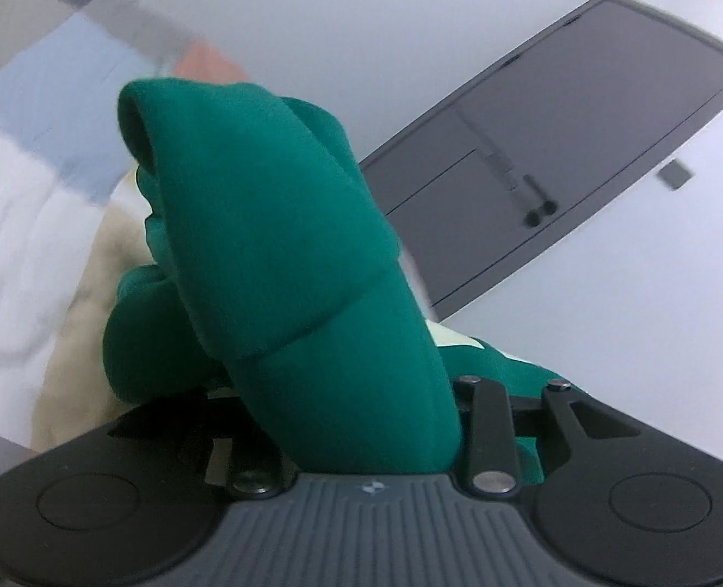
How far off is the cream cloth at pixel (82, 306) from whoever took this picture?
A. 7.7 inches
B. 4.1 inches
A
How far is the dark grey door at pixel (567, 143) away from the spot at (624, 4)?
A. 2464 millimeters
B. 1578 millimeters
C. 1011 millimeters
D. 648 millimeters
C
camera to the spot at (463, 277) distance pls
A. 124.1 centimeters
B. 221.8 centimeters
A
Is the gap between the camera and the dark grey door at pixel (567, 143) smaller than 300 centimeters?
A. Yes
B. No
A
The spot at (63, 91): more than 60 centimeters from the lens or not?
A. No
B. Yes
A
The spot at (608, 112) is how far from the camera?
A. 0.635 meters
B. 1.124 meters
B
